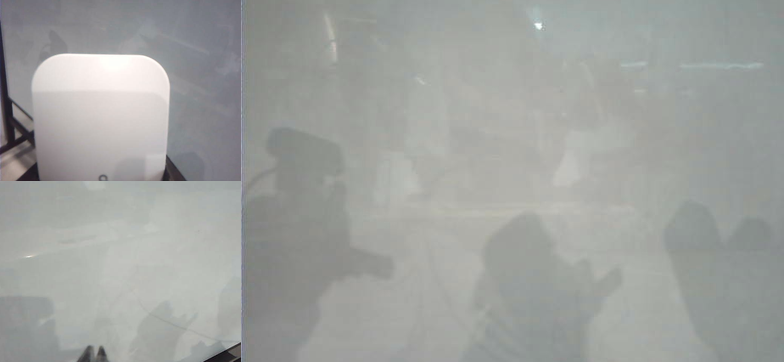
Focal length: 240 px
To reach the whiteboard located at x=166, y=238, the hand has to go right.
Measured from the camera, the whiteboard located at x=166, y=238 is 37.7 cm away.
